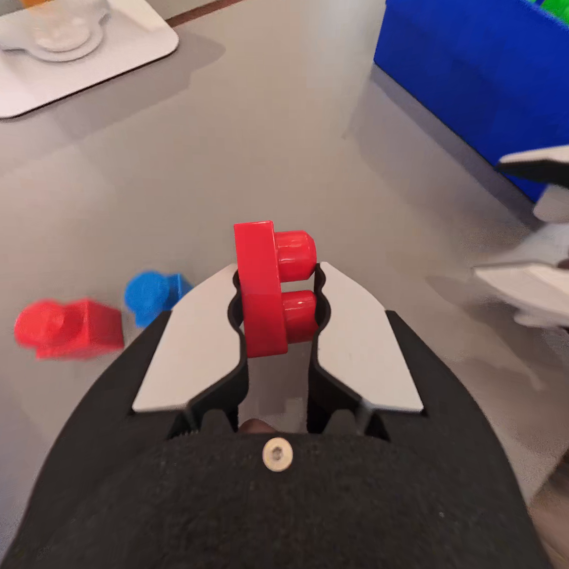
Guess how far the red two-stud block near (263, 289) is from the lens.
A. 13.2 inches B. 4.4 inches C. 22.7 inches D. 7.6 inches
B
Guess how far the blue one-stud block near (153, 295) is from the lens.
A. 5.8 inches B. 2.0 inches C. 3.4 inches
A
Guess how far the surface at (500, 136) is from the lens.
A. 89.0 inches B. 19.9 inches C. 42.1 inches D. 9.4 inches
D
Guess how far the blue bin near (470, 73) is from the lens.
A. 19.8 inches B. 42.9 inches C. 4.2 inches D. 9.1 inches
D
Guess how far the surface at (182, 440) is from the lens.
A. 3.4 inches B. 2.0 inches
B
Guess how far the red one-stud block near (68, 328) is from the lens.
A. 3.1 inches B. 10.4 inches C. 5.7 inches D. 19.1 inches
C
